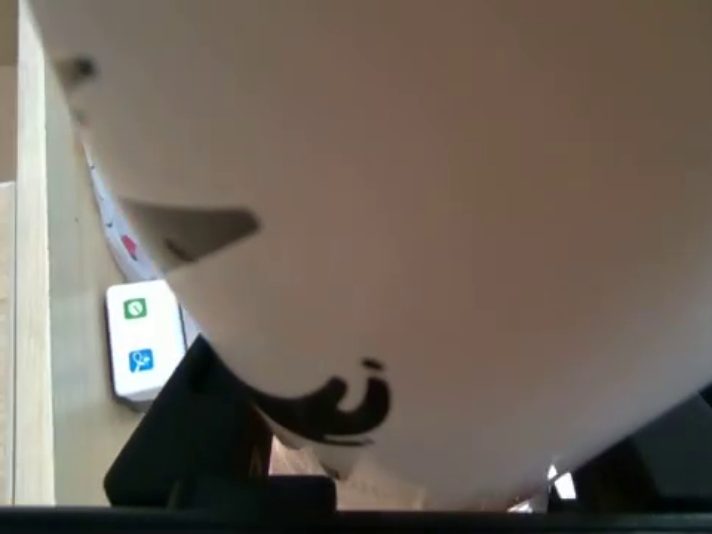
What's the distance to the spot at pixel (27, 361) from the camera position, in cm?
28.5 cm
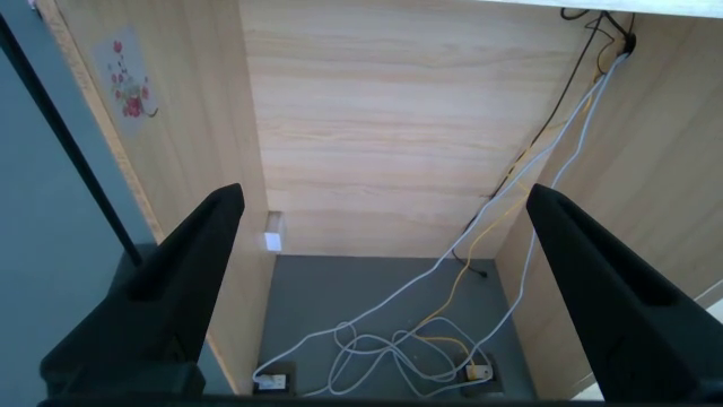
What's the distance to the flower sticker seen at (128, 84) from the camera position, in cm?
32.7 cm
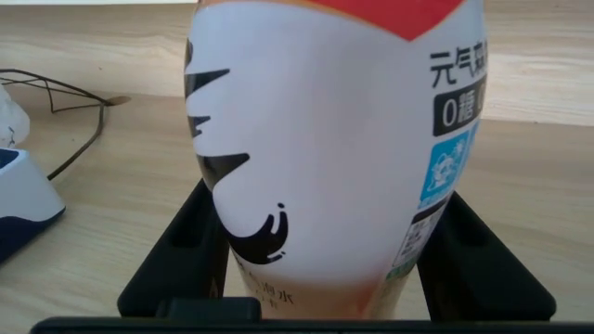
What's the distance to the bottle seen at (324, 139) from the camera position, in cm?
5.8 cm
